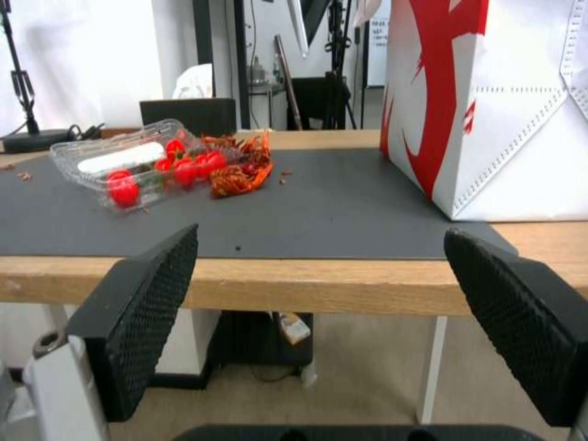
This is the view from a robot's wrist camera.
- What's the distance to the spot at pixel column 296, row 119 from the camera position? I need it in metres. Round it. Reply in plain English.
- Around 2.65 meters.
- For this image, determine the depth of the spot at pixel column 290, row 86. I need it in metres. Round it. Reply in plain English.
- 2.63 meters, roughly.
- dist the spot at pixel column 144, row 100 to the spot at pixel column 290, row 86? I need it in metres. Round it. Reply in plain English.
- About 1.94 meters, straight-line.
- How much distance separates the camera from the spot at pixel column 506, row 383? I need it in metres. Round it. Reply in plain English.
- 1.12 meters or so.
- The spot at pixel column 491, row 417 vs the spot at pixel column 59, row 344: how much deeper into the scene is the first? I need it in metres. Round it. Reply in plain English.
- Approximately 0.95 meters.
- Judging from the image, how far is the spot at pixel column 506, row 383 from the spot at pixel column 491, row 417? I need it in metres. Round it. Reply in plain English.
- Somewhere around 0.17 meters.
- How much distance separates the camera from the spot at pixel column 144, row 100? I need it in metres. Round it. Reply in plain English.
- Looks like 0.83 meters.
